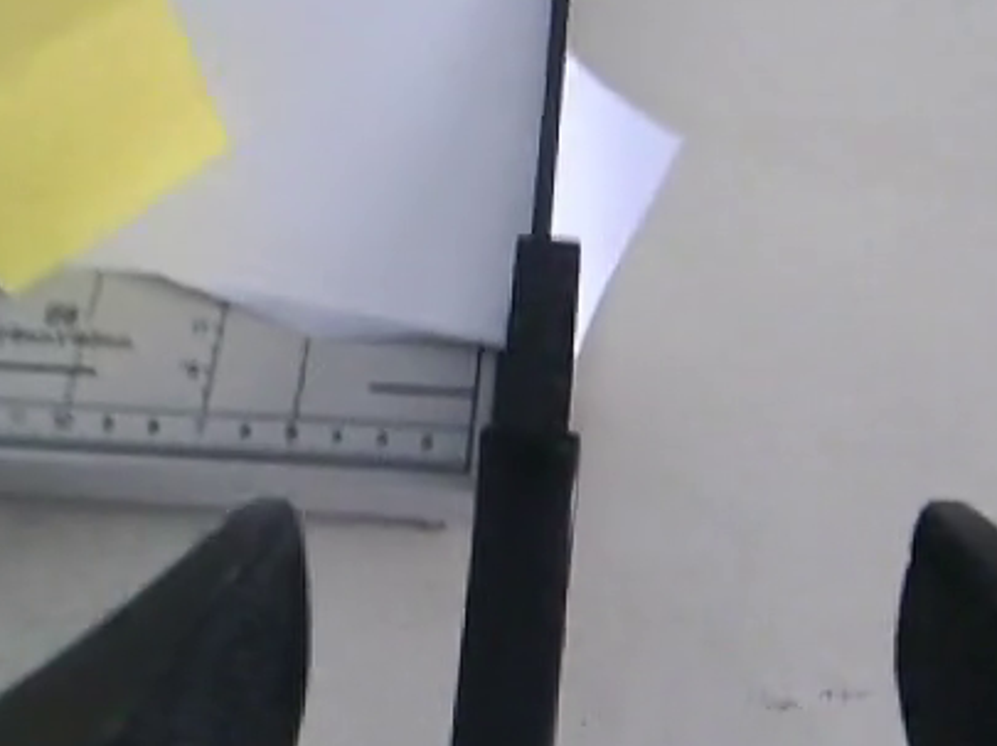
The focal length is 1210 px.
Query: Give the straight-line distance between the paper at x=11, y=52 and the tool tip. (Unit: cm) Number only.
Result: 18.8
